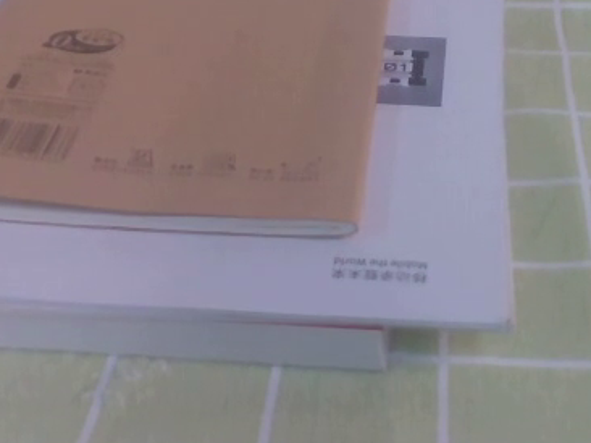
Judging by eye, pixel (276, 206) is 29 cm from the camera.
Comparing pixel (207, 49) and pixel (231, 219), the more distant object is pixel (207, 49).
From where the picture was taken, pixel (186, 149) is about 31 cm away.
From where the picture was taken, pixel (570, 338) is about 28 cm away.
